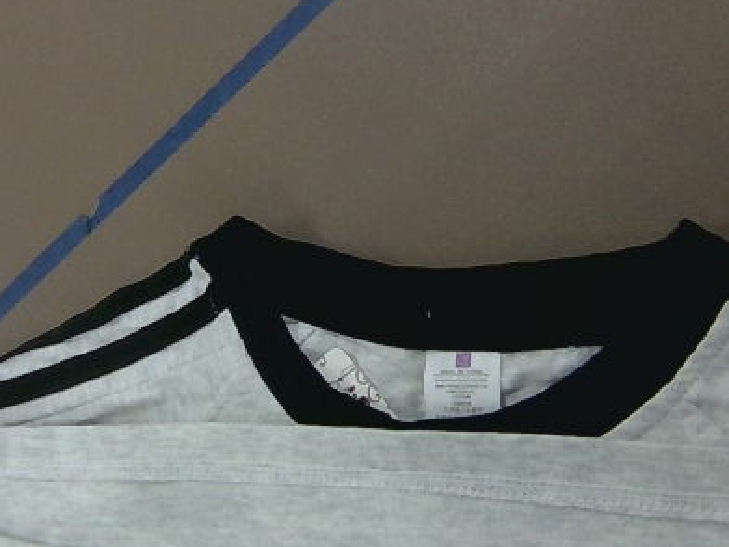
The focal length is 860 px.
The segment joining the surface at (532, 131) and the surface at (357, 19) has a length of 8.3 cm.
In camera coordinates, the surface at (471, 77) has a depth of 30.5 cm.
The depth of the surface at (393, 64) is 31.7 cm.
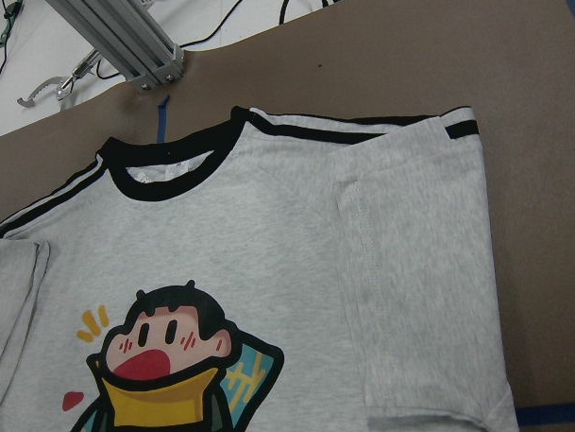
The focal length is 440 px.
The segment joining the surface at (529, 109) and the surface at (488, 122) has a length of 2.9 cm.
In camera coordinates, the surface at (553, 404) has a depth of 24.6 cm.
The depth of the surface at (488, 122) is 33.7 cm.
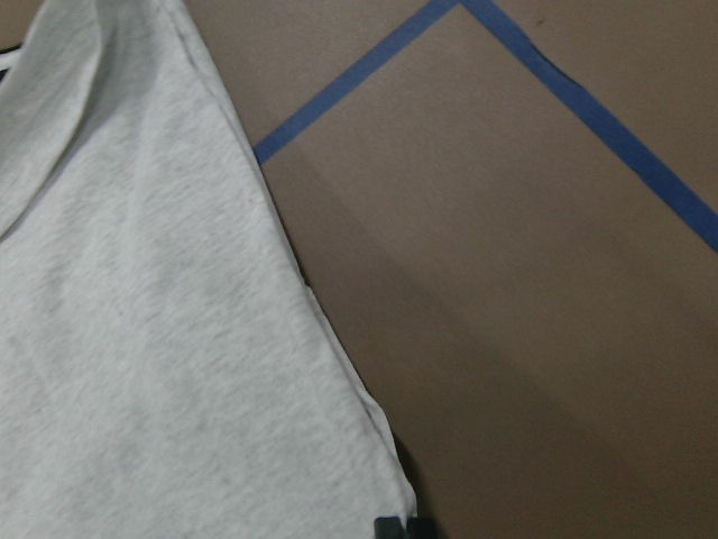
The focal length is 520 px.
The segment joining the surface at (175, 154) and the surface at (623, 389) has a length of 21.6 cm.
In camera coordinates, the surface at (680, 327) has a depth of 18.2 cm.
The depth of the surface at (643, 513) is 17.2 cm.
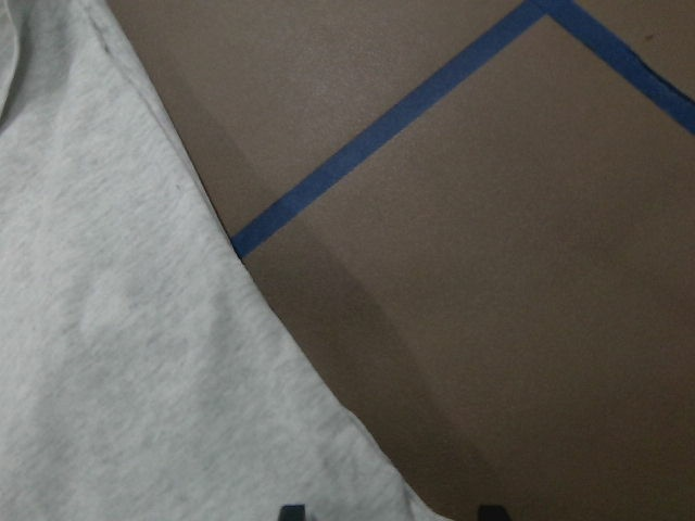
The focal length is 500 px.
The segment joining the surface at (645, 474) and the surface at (677, 289) has a length of 5.7 cm.
In camera coordinates, the surface at (212, 32) has a depth of 22.8 cm.
The depth of the surface at (677, 289) is 15.7 cm.
